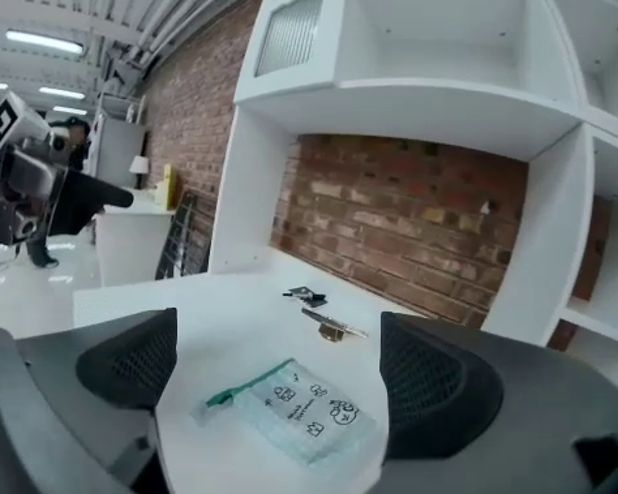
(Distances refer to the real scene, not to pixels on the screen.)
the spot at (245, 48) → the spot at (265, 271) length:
1247 millimeters
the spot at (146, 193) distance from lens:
1428 millimeters
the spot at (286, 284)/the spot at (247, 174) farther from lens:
the spot at (286, 284)
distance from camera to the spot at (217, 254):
544 millimeters
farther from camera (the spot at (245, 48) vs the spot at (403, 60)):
the spot at (245, 48)
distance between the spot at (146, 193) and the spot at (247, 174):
1645 millimeters
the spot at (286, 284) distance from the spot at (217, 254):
237 millimeters
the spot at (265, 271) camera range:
678 millimeters
